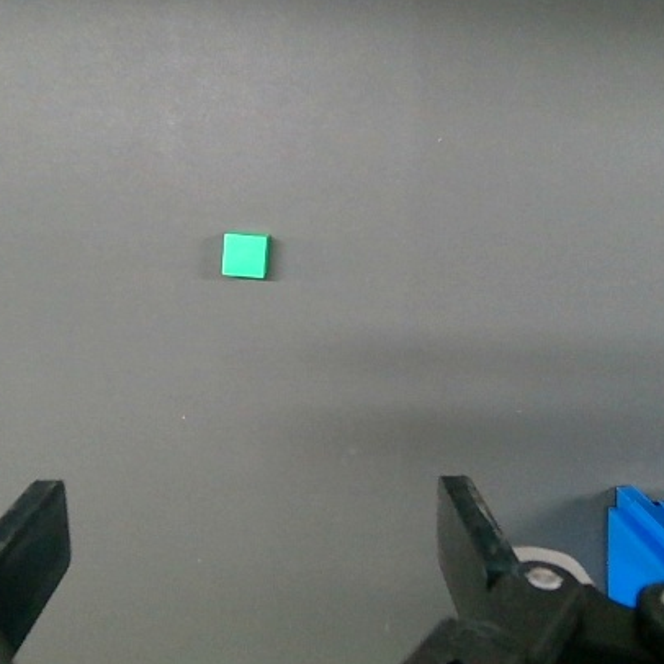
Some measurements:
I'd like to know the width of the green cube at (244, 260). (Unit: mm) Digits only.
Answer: 37
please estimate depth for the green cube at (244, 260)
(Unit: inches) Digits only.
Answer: 21
